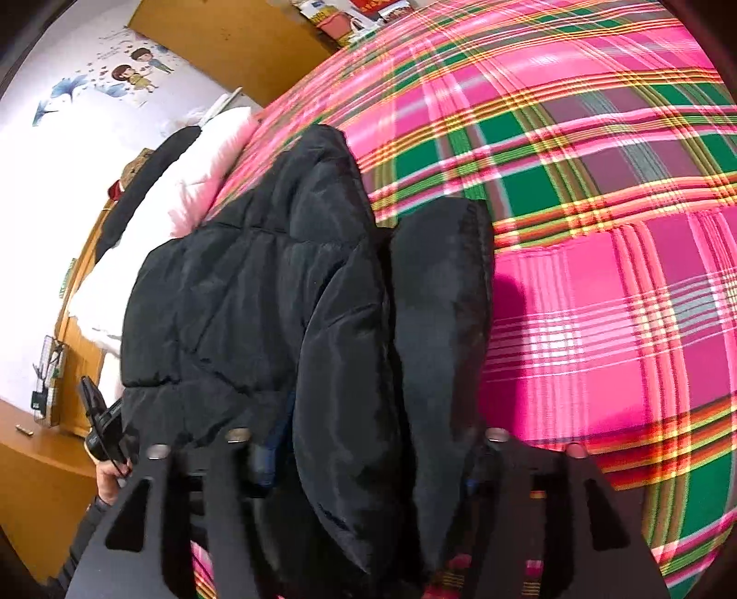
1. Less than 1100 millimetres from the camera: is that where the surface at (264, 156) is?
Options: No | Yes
Yes
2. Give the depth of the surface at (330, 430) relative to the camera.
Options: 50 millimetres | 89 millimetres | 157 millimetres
89 millimetres
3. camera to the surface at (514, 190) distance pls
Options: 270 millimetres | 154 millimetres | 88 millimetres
154 millimetres
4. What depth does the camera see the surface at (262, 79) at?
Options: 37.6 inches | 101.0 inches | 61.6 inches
61.6 inches
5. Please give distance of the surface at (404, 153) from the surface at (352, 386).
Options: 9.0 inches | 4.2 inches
9.0 inches
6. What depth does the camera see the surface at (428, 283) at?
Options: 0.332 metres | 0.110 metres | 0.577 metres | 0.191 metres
0.110 metres
